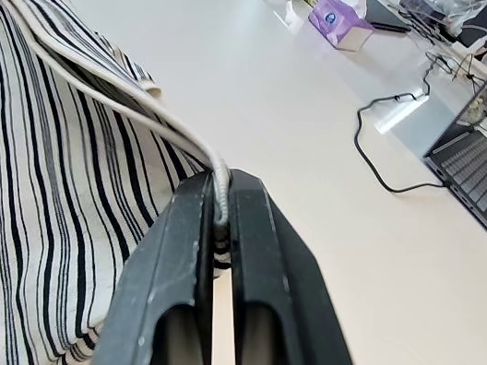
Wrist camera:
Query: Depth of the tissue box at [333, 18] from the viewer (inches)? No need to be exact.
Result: ~26 in
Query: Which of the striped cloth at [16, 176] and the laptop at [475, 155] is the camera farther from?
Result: the laptop
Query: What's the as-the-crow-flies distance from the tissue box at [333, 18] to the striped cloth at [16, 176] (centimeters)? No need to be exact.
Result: ~70 cm
